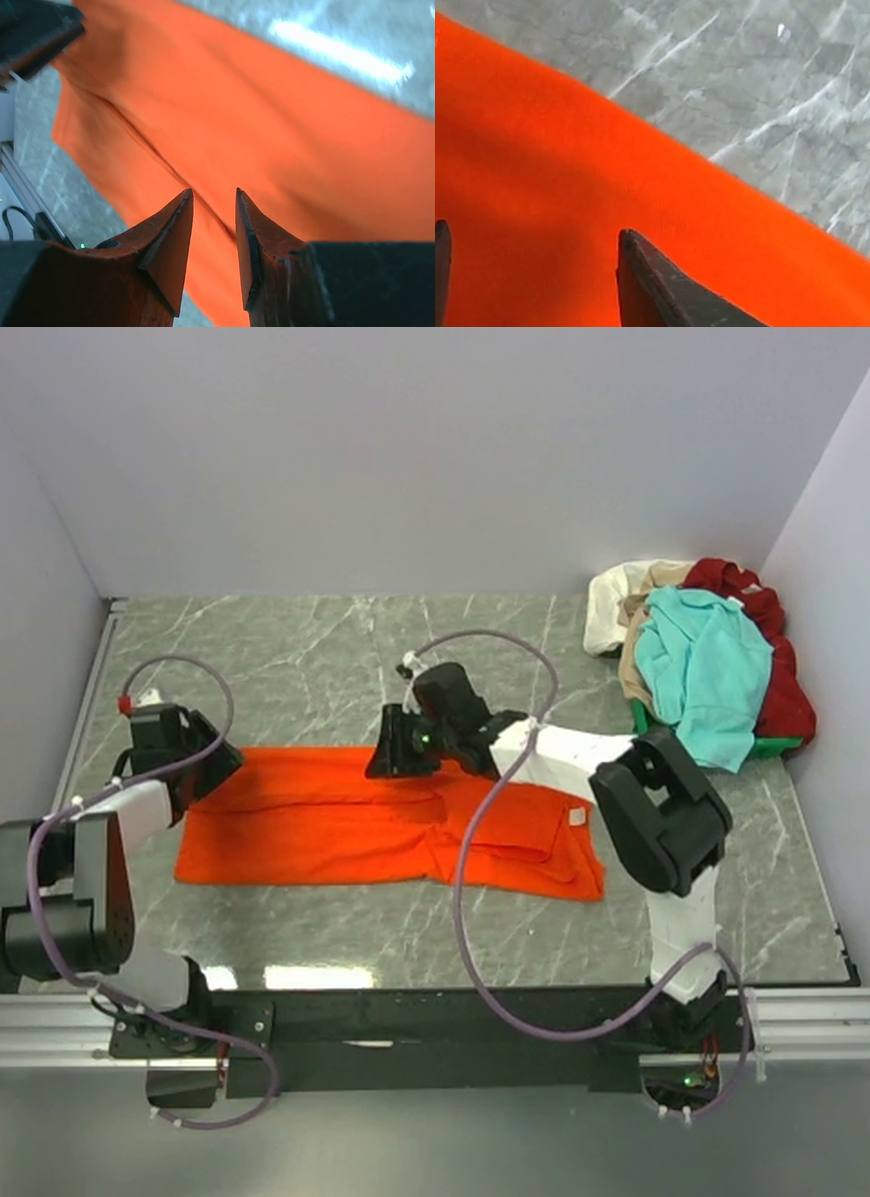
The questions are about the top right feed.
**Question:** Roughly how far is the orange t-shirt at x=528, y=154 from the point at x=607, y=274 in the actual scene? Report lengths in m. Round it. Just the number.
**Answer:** 0.05

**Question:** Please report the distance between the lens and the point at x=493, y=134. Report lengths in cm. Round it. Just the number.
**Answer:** 16

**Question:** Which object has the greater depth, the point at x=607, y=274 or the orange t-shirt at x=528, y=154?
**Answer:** point at x=607, y=274

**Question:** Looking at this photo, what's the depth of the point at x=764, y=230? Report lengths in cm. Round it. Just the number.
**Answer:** 23

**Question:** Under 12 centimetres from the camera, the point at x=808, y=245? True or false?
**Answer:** False

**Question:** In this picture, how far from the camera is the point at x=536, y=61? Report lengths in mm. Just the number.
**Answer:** 165

